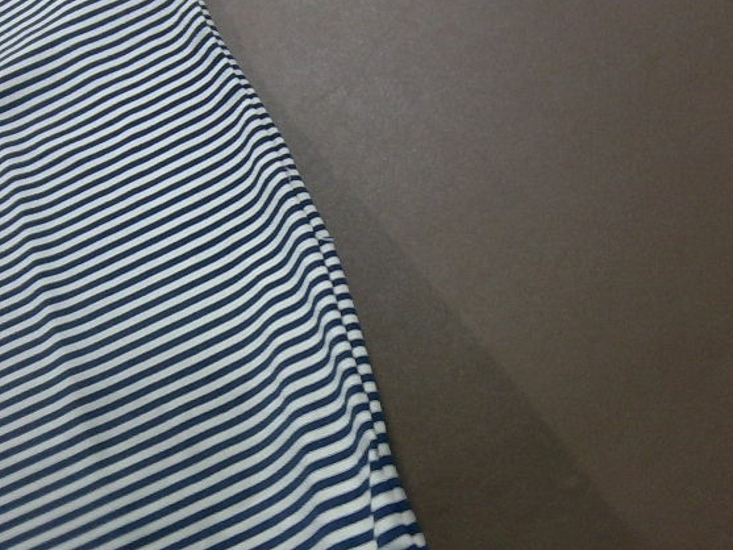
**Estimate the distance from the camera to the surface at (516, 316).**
22.3 cm from the camera.

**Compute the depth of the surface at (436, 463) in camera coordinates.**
I'd estimate 21.0 cm.

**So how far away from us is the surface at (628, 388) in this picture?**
Its depth is about 21.0 cm.

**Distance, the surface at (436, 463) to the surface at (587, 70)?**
The distance is about 16.7 cm.

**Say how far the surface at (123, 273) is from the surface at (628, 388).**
Looks like 19.9 cm.

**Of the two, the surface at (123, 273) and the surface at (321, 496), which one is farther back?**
The surface at (123, 273) lies farther out.

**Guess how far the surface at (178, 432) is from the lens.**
22.5 cm.

